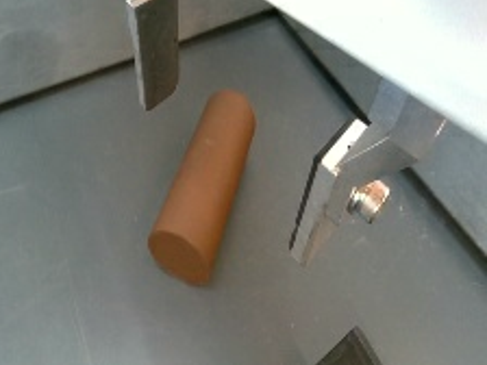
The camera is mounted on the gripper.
Range to the cylinder at (185,235) in inches?
7.5in
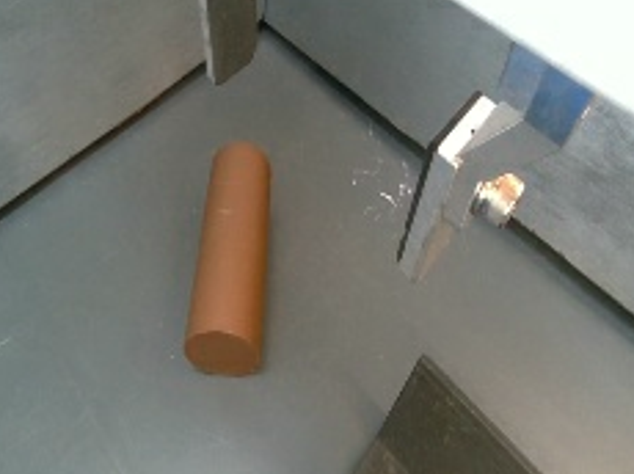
Range to the cylinder at (224,326) in inches?
8.4in
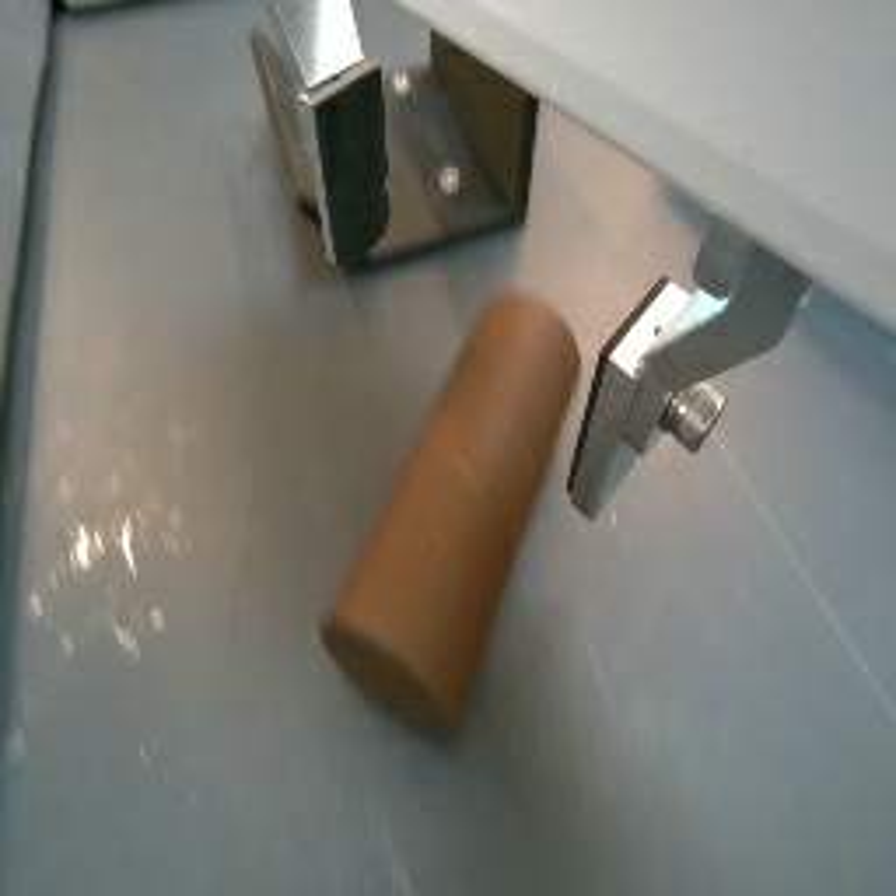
Range to the cylinder at (411,617) in inches?
5.1in
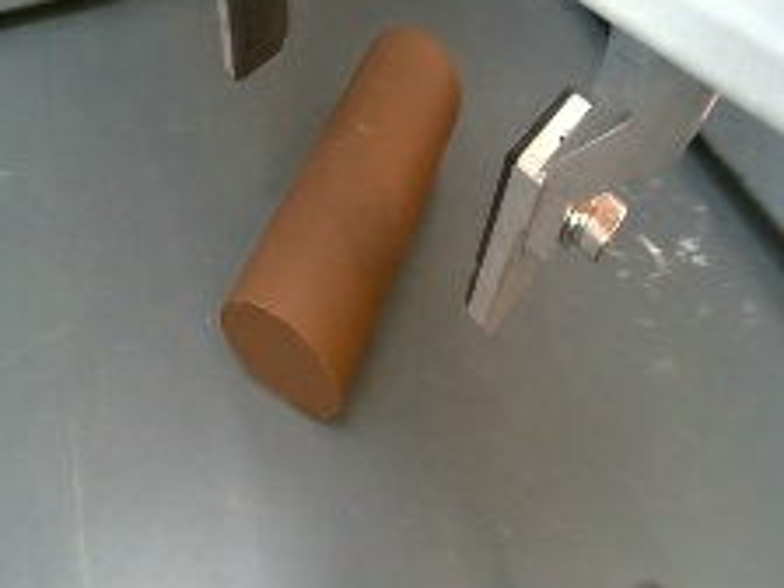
Range to the cylinder at (299,316) in inches?
5.7in
